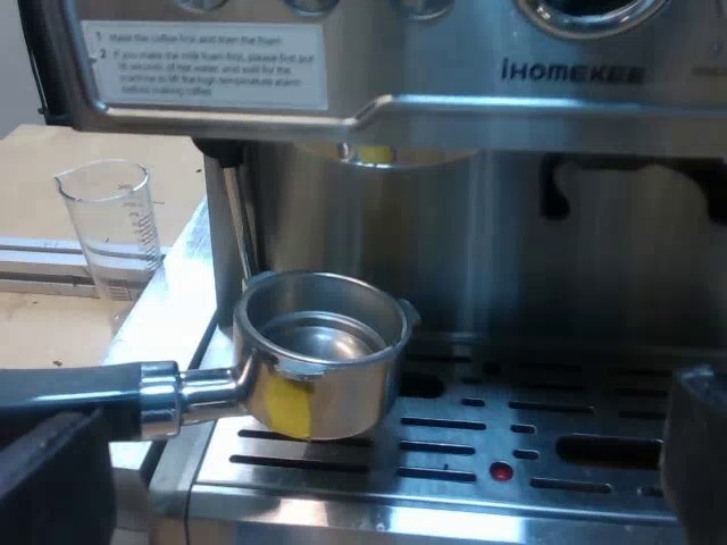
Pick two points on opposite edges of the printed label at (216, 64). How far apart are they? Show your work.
Actual size ≈ 7.1 cm
Endpoints: (83, 59), (326, 69)
Apparent size = √((326 - 83)² + (69 - 59)²) = 243 px
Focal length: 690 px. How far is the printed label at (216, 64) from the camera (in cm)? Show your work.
Distance from the camera = focal length × actual size / apparent size = 690 × 7.1 / 243 = 20.2 cm
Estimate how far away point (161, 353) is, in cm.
39.3
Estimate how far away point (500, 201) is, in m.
0.35
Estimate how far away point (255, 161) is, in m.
0.34
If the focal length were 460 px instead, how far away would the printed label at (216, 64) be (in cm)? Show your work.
Distance from the camera = focal length × actual size / apparent size = 460 × 7.1 / 243 = 13.4 cm
